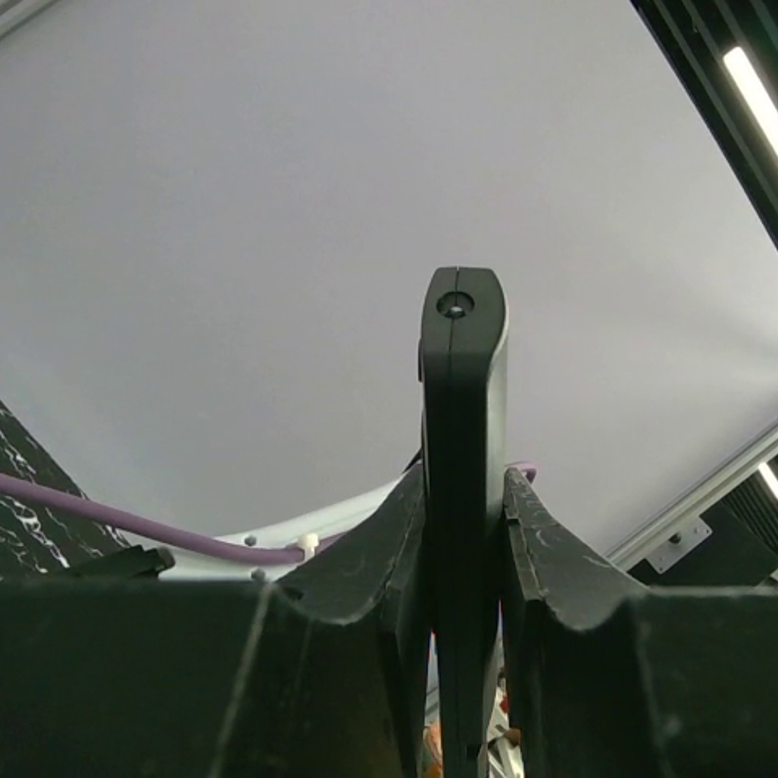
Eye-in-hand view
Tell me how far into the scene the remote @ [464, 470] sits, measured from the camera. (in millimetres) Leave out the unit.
95
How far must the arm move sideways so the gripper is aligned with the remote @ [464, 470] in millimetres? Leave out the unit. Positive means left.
-1
